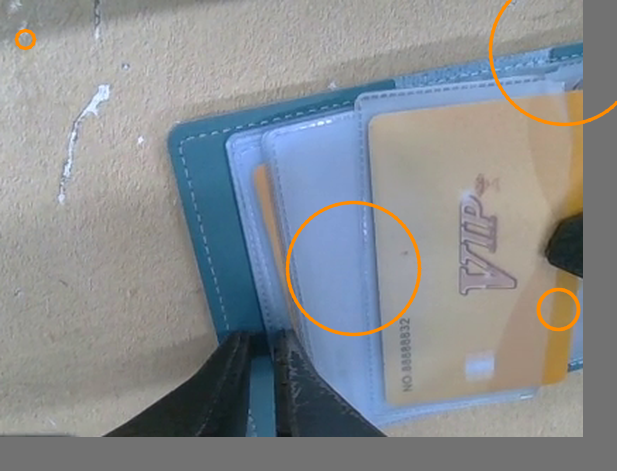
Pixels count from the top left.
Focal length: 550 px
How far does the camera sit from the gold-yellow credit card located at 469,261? 0.144 m.
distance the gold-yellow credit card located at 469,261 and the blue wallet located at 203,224 0.070 m.
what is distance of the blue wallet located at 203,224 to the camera 0.139 m.
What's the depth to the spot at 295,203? 0.138 m.
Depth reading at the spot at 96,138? 0.131 m.
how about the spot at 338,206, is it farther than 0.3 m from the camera No.
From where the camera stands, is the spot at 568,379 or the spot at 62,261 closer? The spot at 62,261.
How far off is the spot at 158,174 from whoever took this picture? 0.136 m.
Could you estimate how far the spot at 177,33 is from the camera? 0.128 m.
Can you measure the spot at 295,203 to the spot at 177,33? 0.049 m.
